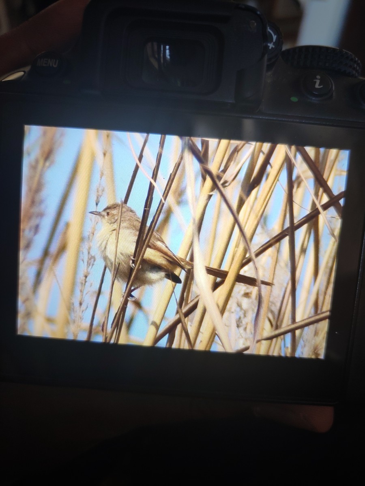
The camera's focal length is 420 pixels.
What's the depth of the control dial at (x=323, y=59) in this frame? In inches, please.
roughly 3.4 in

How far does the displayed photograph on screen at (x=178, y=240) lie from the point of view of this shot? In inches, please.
roughly 3.3 in

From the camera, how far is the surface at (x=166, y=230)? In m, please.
roughly 0.085 m

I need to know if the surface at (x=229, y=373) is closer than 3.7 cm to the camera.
no

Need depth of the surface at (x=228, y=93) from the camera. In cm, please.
roughly 8.2 cm

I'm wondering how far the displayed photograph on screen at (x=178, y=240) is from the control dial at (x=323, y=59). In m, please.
roughly 0.047 m

